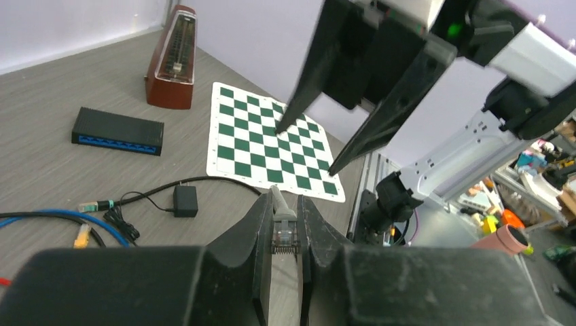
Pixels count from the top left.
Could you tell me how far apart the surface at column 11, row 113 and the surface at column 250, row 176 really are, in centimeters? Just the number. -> 41.6
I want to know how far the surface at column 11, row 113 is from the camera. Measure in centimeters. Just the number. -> 47.7
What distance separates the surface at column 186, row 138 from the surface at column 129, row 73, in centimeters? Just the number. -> 22.4
